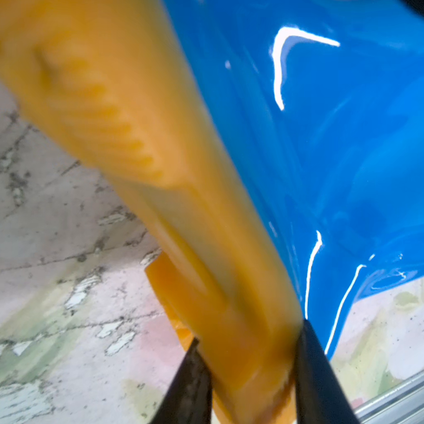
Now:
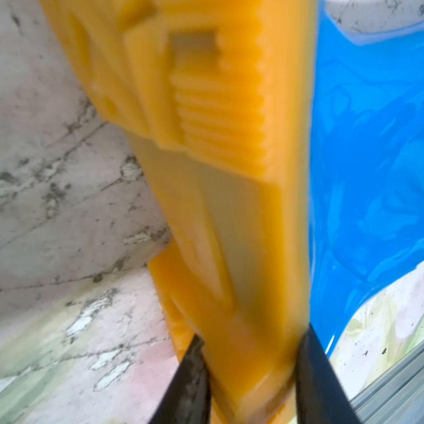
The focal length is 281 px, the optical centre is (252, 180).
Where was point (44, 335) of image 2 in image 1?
[46, 308]
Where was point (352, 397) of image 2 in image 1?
[410, 377]
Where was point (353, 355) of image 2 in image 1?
[410, 331]
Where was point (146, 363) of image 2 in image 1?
[152, 333]
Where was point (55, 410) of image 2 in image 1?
[74, 370]
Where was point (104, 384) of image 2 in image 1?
[114, 350]
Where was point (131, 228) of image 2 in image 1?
[103, 209]
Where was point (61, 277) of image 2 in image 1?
[46, 258]
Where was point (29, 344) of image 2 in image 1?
[34, 316]
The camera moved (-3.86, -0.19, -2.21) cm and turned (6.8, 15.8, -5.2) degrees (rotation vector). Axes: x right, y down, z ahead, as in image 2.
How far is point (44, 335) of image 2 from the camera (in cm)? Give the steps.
Same point in image 1: (46, 308)
Lens distortion: small, but non-square pixels can throw off triangulation
Depth by eye ≈ 10.1 cm
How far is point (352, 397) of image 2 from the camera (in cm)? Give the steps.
Same point in image 1: (410, 377)
Lens distortion: small, but non-square pixels can throw off triangulation
Depth by eye ≈ 25.2 cm
